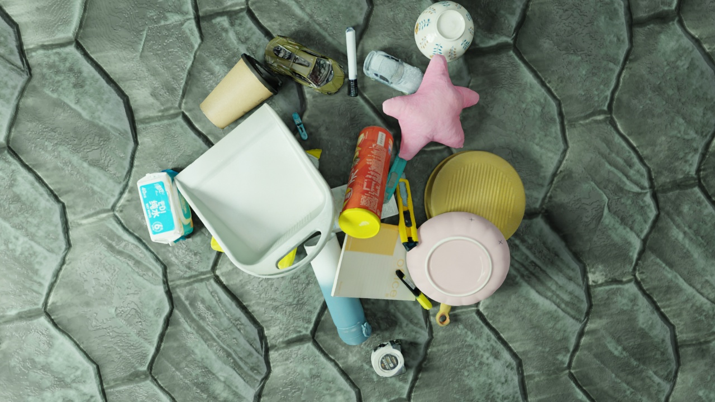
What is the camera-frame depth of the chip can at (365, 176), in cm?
91.0
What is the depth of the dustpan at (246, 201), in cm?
86.3
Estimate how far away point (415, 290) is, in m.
0.993
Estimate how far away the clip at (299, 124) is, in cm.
98.2
